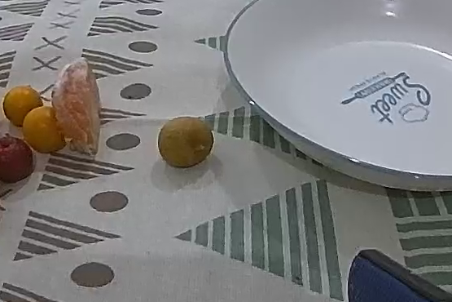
Query: Estimate the true distance between the small red fruit at [9, 158] and the white plate at [398, 81].
A) 32.7 cm B) 23.3 cm
Result: B)
Query: Could you estimate how far the yellow-green fruit at [185, 139] is from the camera?
A) 30.6 cm B) 50.9 cm
Result: A)
Query: For a 6.4 cm opening, is the yellow-green fruit at [185, 139] narrow enough?
A) Yes B) No
Result: A)
